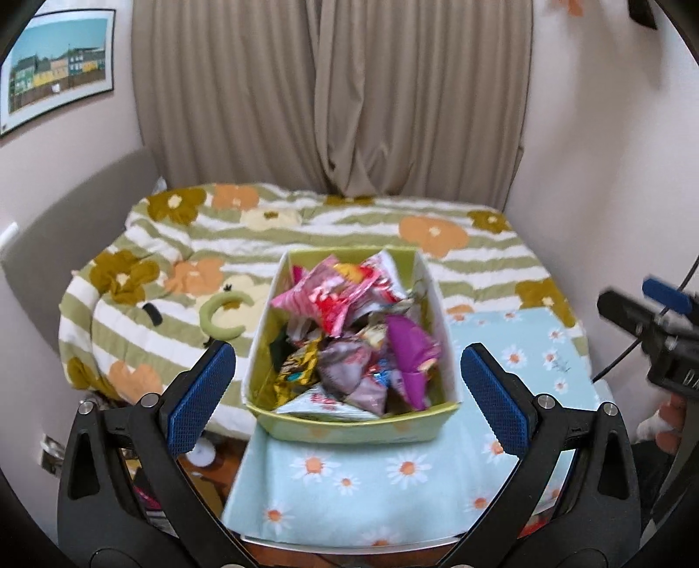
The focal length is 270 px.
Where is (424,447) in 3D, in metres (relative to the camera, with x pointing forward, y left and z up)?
(0.304, -0.104, -0.248)

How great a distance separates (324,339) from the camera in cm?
32.8

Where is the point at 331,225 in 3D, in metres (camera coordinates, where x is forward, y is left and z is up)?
(1.058, 0.071, 0.172)

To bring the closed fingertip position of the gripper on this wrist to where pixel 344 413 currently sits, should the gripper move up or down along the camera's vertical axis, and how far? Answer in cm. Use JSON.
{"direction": "down", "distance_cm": 11.9}

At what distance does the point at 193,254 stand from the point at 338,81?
2.995 ft

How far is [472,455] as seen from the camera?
283mm

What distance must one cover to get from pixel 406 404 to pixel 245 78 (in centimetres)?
126.6

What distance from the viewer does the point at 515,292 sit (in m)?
0.799

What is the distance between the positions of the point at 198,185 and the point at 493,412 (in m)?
1.386

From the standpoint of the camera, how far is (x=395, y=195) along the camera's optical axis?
51.85 inches

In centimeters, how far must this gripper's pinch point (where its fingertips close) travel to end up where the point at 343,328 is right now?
20.5

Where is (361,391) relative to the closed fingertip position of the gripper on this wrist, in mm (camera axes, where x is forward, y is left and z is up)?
(140, -14, -98)

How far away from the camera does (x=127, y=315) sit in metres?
0.608

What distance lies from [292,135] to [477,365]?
1210 millimetres

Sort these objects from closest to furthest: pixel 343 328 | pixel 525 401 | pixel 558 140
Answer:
pixel 525 401 < pixel 343 328 < pixel 558 140

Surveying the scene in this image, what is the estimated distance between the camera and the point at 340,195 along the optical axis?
1254 millimetres

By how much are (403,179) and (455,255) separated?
55.5cm

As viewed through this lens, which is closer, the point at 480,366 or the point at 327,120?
the point at 480,366

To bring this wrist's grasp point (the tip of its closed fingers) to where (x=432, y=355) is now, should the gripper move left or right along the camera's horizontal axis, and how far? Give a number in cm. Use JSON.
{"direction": "right", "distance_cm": 9.6}

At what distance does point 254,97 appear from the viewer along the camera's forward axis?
37.41 inches

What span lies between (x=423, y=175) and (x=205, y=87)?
3.759 ft

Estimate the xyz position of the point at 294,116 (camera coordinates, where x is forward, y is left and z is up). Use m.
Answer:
(1.024, 0.241, 0.663)

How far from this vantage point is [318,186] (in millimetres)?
1236

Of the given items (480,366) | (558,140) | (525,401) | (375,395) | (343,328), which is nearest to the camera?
(525,401)

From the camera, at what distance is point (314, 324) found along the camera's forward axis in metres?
0.371

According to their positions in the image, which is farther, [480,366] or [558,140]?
[558,140]

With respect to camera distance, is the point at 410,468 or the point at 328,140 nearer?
the point at 410,468
